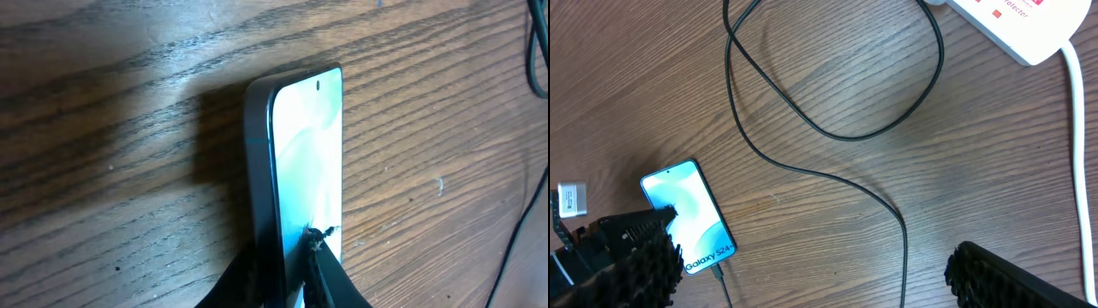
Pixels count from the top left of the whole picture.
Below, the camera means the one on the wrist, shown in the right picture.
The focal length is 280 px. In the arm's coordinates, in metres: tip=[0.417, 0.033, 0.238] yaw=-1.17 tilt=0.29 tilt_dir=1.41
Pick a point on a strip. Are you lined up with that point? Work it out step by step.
Strip: at (1016, 21)
Spot straight below the gripper: (873, 127)
Offset right in the image ≈ 0.121 m
Offset up in the image ≈ 0.105 m
Image right, in the arm's axes = (cos(yaw), sin(yaw)) = (cos(-1.17), sin(-1.17)) = (0.390, -0.921)
Image up, in the arm's axes = (-sin(yaw), cos(yaw)) = (0.921, 0.390)
Move = offset right * image right + offset up * image up = 0.121 * (0.390, -0.921) + 0.105 * (0.921, 0.390) = (0.144, -0.070) m
Target = tip + move = (0.417, 0.033) + (0.144, -0.070) = (0.561, -0.037) m
Length of the move = sqrt(0.144^2 + (-0.070)^2) = 0.160 m
Lined up (within 0.02 m)? 0.160 >= 0.02, so no
